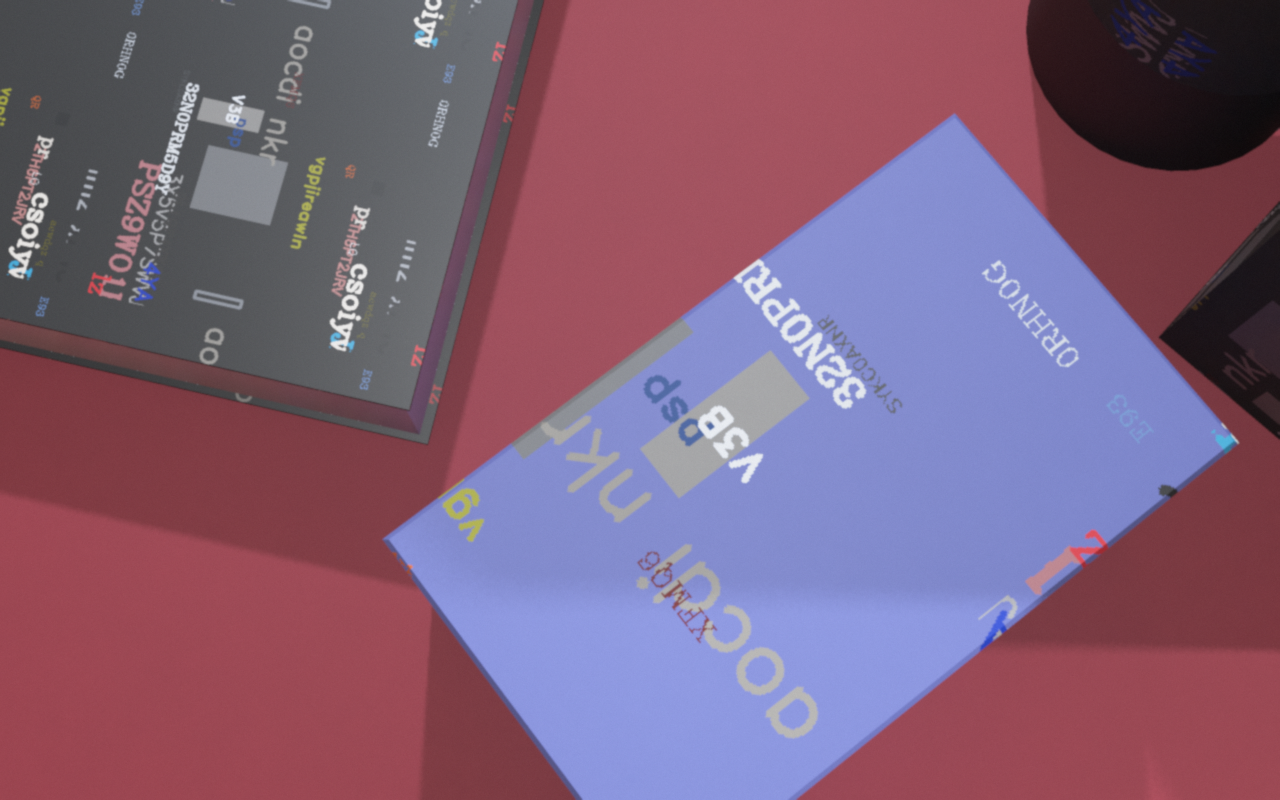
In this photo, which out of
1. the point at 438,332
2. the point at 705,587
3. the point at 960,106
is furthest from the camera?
the point at 960,106

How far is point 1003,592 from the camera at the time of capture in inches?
10.65

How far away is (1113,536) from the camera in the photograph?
27.3 cm

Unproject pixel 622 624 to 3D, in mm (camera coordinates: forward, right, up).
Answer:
(269, -3, -34)

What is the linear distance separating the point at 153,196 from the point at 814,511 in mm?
141

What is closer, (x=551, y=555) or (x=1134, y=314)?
(x=551, y=555)

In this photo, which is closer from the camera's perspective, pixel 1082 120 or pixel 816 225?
pixel 816 225

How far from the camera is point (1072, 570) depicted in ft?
0.890

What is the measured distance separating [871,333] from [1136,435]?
0.044 metres

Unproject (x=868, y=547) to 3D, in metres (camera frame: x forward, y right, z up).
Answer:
(0.272, 0.035, -0.023)

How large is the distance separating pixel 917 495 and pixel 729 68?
130 millimetres

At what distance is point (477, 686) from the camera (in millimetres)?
340

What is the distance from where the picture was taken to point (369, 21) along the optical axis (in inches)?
13.26

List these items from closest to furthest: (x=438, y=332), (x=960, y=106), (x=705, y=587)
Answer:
(x=705, y=587), (x=438, y=332), (x=960, y=106)

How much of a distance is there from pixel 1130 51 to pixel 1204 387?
72 mm

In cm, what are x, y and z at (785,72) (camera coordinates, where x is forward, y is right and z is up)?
(36.9, 3.0, 6.9)

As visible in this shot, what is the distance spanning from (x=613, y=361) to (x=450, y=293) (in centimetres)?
3.5

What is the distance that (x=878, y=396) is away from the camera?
27.7cm

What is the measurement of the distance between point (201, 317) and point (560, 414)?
84mm

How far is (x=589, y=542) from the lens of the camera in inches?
10.70

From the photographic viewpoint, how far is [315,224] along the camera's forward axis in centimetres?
32.7

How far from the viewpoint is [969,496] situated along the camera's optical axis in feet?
0.899
